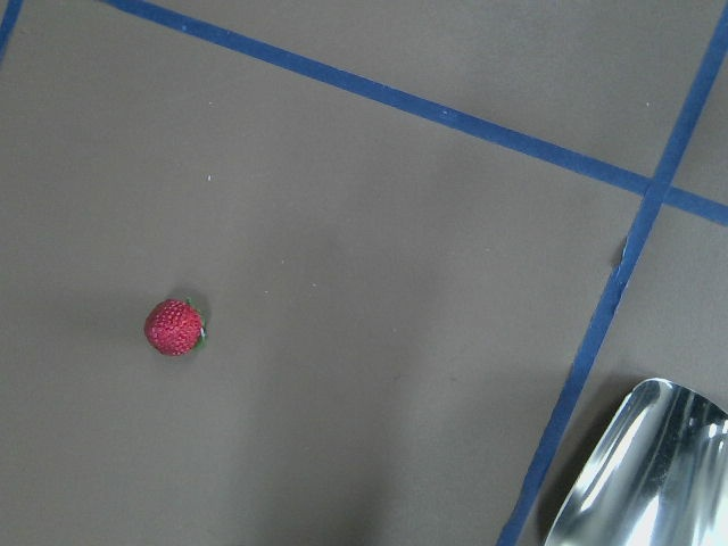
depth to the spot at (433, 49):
295 mm.
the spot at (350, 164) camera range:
303 mm.
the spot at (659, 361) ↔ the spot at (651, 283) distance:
42 mm.
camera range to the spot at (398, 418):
304 mm.
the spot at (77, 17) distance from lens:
322 mm.
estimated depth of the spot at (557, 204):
289 mm.
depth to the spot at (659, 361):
285 mm.
